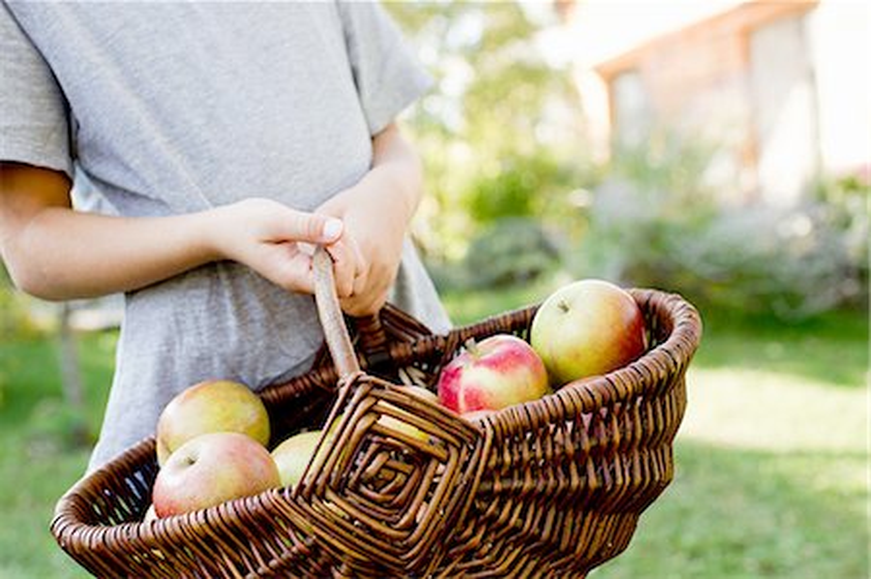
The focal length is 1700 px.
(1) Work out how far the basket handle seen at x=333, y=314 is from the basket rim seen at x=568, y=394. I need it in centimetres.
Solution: 15.9
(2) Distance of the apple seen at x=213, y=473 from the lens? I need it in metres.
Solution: 1.062
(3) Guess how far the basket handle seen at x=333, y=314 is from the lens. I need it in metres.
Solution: 1.070
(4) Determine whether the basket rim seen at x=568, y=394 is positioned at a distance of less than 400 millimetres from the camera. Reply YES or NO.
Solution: NO
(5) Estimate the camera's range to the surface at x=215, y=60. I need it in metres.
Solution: 1.262
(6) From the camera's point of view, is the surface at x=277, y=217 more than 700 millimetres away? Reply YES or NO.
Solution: YES
